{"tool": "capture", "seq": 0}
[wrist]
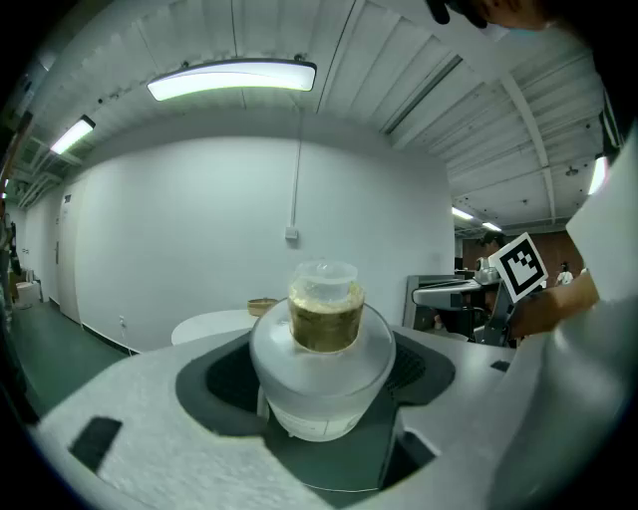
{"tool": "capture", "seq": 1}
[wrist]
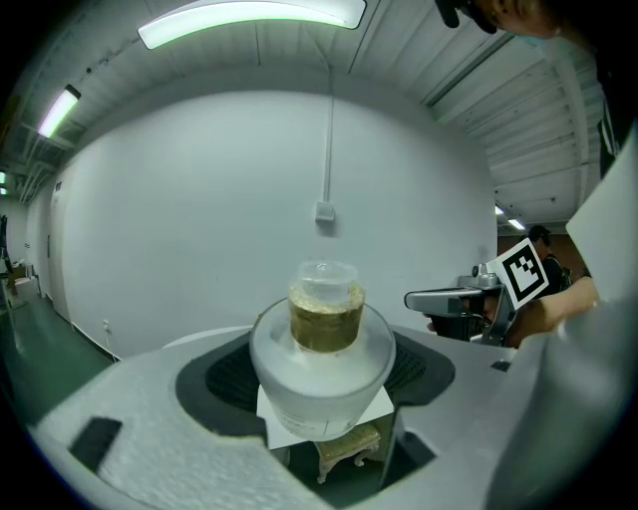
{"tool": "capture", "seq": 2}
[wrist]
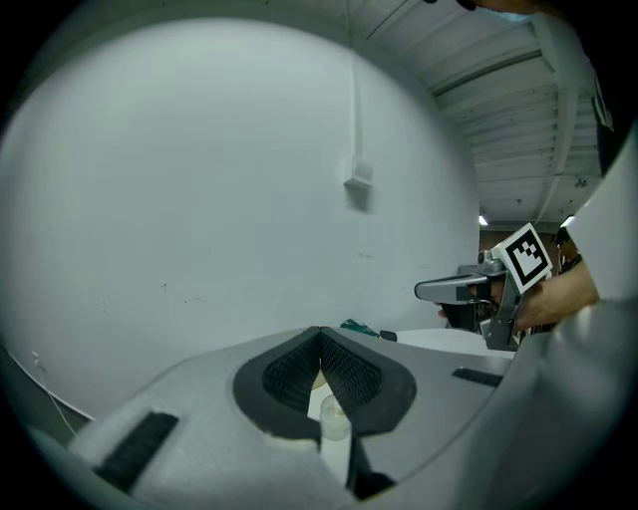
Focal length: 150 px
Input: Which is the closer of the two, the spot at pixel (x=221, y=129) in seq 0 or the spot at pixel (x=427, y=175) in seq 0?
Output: spot at pixel (x=221, y=129) in seq 0
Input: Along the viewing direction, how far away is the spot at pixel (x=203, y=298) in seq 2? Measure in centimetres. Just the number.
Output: 30.9
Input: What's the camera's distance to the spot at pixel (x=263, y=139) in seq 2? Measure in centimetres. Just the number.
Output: 33.4
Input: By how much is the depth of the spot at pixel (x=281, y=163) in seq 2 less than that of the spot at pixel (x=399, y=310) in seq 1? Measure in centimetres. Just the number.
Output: 47.4
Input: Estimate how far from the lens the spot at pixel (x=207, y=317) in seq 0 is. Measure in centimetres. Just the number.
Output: 80.8
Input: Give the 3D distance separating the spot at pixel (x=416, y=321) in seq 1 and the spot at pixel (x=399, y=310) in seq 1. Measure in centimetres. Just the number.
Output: 19.2
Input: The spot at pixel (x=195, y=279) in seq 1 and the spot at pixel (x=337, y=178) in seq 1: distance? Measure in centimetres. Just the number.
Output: 91.9
